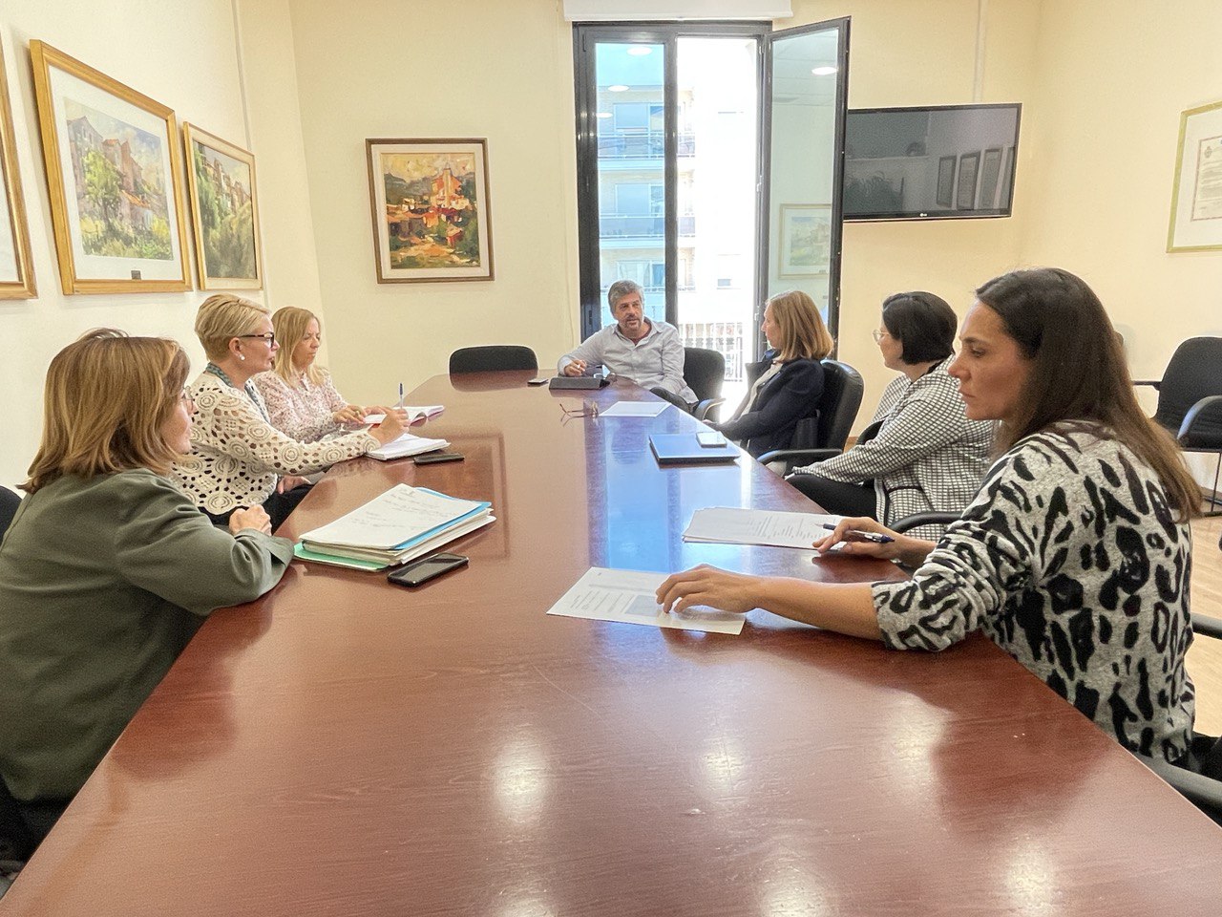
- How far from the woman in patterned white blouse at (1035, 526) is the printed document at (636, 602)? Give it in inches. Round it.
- It comes to 23 inches.
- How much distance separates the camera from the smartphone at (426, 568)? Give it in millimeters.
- It's 1702 millimeters away.
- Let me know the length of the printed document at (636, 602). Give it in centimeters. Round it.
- Around 28 centimeters, longest side.
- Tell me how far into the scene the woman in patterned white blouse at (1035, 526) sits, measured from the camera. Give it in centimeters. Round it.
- Looks like 135 centimeters.
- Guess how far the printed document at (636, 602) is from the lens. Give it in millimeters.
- I'd say 1555 millimeters.
